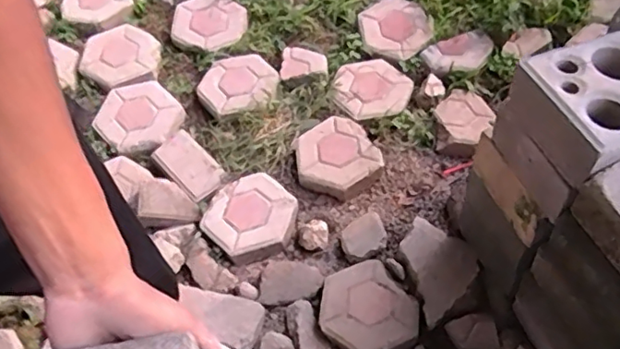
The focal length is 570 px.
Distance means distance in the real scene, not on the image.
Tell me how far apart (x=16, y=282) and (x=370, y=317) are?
68.4cm

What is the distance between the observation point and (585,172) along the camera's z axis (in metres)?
0.76

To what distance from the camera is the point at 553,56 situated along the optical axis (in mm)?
844

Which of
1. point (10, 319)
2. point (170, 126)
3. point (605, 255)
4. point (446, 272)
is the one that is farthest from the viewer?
point (170, 126)

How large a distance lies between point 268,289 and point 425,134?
0.55 meters

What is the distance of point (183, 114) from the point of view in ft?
5.03

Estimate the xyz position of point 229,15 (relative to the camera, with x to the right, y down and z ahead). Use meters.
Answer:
(-0.221, -0.443, 1.661)

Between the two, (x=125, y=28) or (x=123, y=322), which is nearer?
(x=123, y=322)

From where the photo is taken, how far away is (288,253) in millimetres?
1272

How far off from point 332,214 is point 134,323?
2.986 feet

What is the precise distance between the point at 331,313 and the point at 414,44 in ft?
2.57

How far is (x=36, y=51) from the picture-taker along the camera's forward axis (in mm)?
404

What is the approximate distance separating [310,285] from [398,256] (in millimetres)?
198

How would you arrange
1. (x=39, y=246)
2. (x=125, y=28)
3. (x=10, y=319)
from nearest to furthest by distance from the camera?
(x=39, y=246) < (x=10, y=319) < (x=125, y=28)

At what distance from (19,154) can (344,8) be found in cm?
135.2

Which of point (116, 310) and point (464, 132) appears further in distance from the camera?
point (464, 132)

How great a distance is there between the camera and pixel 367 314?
3.695 ft

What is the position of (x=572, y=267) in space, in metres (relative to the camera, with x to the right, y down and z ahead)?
(0.400, 0.141, 0.836)

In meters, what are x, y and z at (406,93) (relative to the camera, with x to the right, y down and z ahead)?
(0.249, -0.205, 1.466)

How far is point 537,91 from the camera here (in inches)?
31.95

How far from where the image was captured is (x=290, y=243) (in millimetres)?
1288

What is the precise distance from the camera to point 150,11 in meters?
1.72

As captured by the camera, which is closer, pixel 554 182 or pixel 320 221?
pixel 554 182
